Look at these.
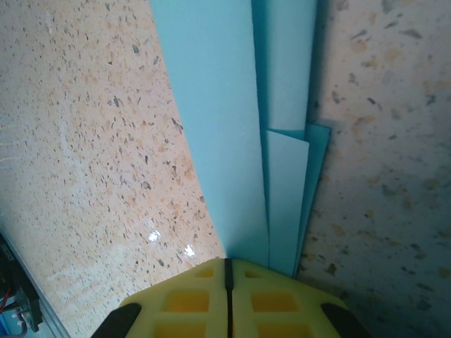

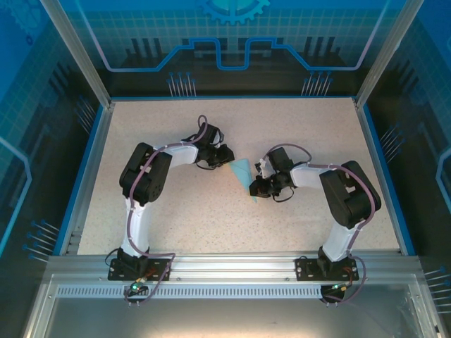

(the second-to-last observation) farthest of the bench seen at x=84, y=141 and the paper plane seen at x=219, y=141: The bench
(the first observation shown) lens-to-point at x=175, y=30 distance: 80 mm
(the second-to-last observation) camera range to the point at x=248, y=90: 70 mm
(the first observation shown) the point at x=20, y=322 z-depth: 408 mm
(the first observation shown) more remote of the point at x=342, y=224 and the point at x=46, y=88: The point at x=46, y=88
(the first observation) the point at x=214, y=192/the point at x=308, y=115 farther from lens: The point at x=214, y=192
